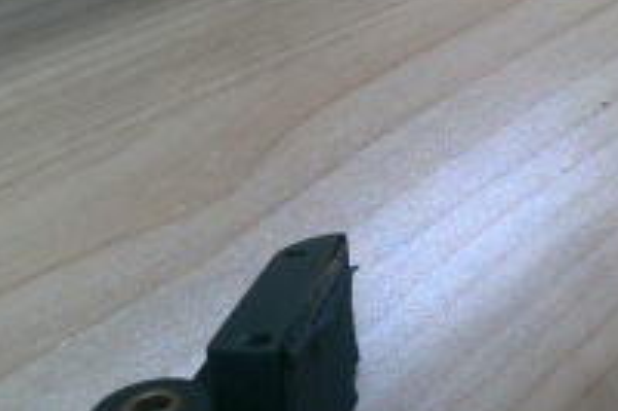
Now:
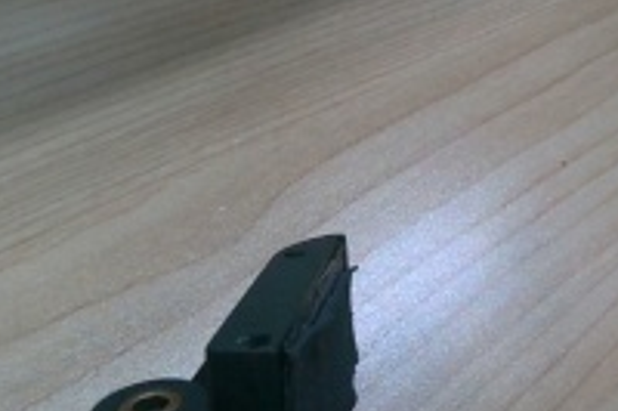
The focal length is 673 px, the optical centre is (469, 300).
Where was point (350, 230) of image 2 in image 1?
[361, 181]
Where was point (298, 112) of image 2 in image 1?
[301, 46]
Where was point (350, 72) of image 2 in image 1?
[361, 1]
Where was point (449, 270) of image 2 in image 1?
[473, 225]
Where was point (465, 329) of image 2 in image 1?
[491, 292]
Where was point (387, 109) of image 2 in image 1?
[403, 43]
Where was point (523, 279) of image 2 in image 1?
[558, 236]
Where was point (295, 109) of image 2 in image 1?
[298, 43]
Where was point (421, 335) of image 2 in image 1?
[441, 299]
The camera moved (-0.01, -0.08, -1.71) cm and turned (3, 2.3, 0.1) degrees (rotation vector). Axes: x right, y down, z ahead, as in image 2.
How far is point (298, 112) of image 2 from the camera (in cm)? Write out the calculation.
In image 1: (301, 46)
Lens distortion: small
Corrected for the turn = (301, 46) rotated by (-3, -2.3, -0.1) degrees = (275, 83)
Parallax in y = 83 - 112 = -29 px
Pixels from centre = 83 - 300 = -217 px
Depth = (focal length * move down - pixels from centre * move ahead) / parallax = (673 * (-0.08) - (-217) * (-1.71)) / (-29) = (-53.84 - 371.07) / (-29) = -424.91 / (-29) = 14.7 cm
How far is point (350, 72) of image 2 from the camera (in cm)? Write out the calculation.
In image 1: (361, 1)
Lens distortion: small
Corrected for the turn = (361, 1) rotated by (-3, -2.3, -0.1) degrees = (335, 41)
Parallax in y = 41 - 72 = -31 px
Pixels from centre = 41 - 300 = -259 px
Depth = (focal length * move down - pixels from centre * move ahead) / parallax = (673 * (-0.08) - (-259) * (-1.71)) / (-31) = (-53.84 - 442.89) / (-31) = -496.73 / (-31) = 16.0 cm
